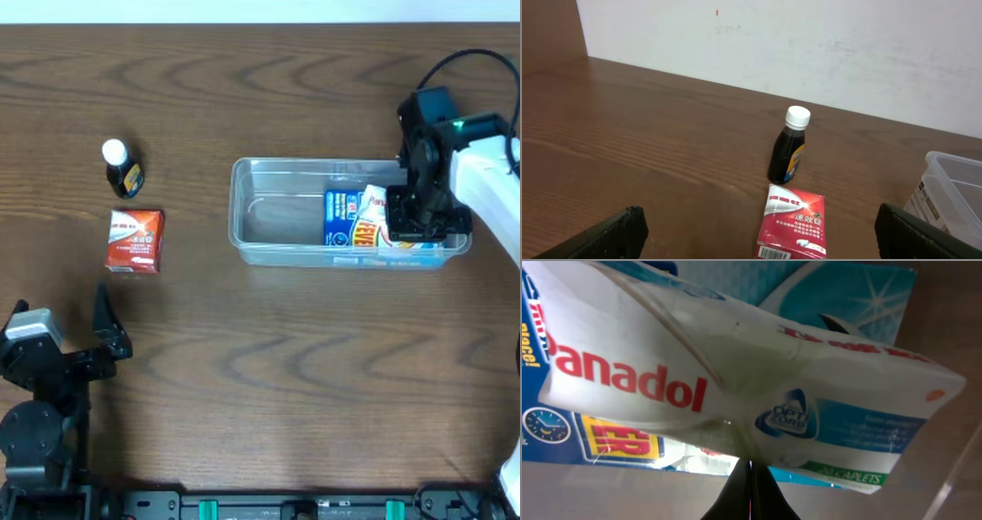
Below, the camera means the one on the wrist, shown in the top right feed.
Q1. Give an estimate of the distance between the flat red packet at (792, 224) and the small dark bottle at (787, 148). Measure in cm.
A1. 10.2 cm

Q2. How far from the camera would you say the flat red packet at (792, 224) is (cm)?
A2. 25.1 cm

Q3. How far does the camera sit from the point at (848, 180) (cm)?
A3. 37.9 cm

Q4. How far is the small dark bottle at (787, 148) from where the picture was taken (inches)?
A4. 12.6 in

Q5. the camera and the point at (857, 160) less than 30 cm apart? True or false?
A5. False

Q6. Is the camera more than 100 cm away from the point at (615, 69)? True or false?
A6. False

